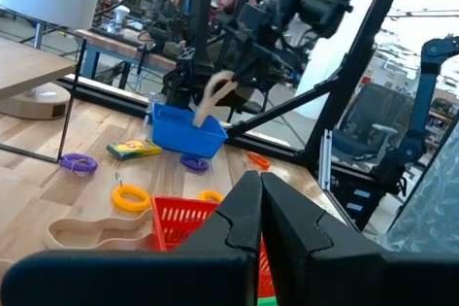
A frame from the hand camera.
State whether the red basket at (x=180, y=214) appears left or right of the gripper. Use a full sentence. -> Measured against the claw, the red basket at (x=180, y=214) lies left.
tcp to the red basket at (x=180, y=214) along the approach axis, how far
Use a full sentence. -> The forward distance from the fingertips along the approach axis to the red basket at (x=180, y=214) is 0.207 m.
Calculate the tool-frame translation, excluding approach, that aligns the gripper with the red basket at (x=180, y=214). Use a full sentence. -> To center the red basket at (x=180, y=214) on the tool axis, the gripper moves 0.065 m to the left and 0.149 m down.
